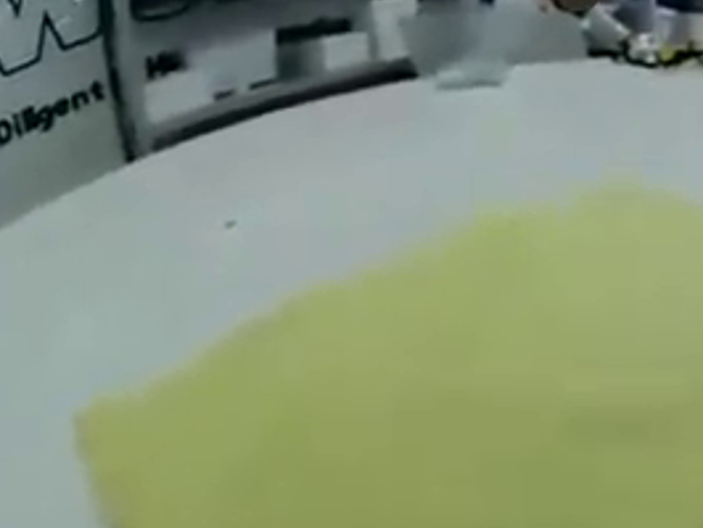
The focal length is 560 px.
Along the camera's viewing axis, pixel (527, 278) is twenty-seven centimetres out.
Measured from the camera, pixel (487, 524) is fourteen centimetres away.
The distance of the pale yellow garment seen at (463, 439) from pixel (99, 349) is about twenty-three centimetres.
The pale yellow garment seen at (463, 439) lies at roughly eighteen centimetres from the camera.
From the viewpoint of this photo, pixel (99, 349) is thirty-one centimetres away.
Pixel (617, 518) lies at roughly thirteen centimetres from the camera.
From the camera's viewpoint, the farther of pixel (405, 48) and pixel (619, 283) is pixel (405, 48).
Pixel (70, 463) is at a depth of twenty-two centimetres.
